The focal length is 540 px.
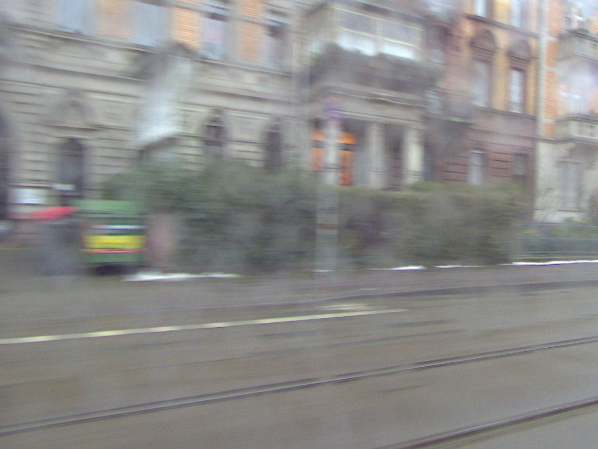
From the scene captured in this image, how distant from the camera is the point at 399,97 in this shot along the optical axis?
1879 centimetres

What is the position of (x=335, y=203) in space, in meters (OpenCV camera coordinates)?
(0.87, -0.49, 12.74)

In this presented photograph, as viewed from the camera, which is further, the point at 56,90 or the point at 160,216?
the point at 56,90

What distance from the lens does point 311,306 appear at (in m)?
12.5

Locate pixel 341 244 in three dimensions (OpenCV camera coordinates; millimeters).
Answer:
(1028, 448, 12977)

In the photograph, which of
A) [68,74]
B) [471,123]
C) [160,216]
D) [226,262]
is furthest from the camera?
[471,123]

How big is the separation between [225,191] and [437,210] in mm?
6025

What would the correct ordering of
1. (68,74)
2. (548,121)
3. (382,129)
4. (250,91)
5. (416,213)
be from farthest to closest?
1. (548,121)
2. (382,129)
3. (250,91)
4. (68,74)
5. (416,213)

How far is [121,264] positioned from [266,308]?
10.6 feet

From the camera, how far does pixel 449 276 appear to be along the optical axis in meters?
11.6

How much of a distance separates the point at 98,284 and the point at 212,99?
9.67m

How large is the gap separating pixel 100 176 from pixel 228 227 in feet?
19.6

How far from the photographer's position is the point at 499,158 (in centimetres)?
2441

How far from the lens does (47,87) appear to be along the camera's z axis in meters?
15.0

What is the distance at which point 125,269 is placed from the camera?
413 inches

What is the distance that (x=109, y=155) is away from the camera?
15.9 metres

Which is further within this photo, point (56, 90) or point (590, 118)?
point (590, 118)

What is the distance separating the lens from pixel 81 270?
9.94 m

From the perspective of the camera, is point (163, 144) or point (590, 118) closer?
point (163, 144)

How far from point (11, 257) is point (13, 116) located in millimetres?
5209

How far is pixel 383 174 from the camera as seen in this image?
20575mm

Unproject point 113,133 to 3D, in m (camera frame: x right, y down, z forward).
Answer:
(-5.54, -2.60, 15.93)

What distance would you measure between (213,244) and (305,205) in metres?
2.41
